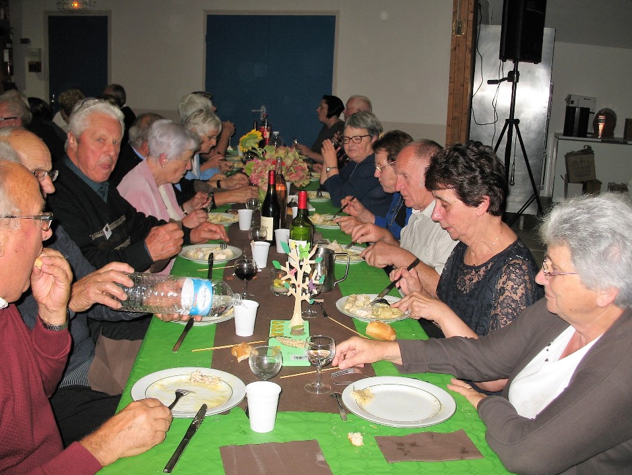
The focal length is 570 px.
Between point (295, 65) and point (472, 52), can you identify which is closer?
point (472, 52)

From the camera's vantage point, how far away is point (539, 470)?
4.17ft

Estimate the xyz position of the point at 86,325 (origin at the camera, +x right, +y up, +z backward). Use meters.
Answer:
(-0.91, -0.35, -2.26)

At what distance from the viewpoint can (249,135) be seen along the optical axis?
4764 mm

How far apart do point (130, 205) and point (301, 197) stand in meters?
1.10

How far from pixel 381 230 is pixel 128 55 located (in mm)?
7967

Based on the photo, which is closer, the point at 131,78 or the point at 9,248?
the point at 9,248

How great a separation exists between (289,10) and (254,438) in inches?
349

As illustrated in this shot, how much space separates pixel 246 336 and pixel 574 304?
102cm

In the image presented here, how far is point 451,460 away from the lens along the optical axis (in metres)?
1.27

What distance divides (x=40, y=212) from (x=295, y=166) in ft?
9.68

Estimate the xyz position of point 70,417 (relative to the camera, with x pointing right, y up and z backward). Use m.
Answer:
(-0.86, -0.63, -2.01)

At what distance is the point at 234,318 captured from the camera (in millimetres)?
1974

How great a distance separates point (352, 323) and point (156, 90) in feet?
28.3

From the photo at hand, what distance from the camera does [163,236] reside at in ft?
9.07

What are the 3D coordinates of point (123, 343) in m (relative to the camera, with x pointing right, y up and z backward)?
(-0.88, -0.49, -2.61)

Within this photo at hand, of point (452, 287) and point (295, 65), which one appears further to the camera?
point (295, 65)

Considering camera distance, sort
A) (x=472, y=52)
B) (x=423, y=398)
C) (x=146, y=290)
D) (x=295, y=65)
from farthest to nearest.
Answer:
(x=295, y=65), (x=472, y=52), (x=146, y=290), (x=423, y=398)

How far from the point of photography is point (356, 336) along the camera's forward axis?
1.92 meters

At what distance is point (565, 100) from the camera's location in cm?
906

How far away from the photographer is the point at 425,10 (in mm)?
8609

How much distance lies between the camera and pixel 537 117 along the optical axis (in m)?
7.52

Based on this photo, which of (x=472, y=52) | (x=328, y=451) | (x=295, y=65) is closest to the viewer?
(x=328, y=451)
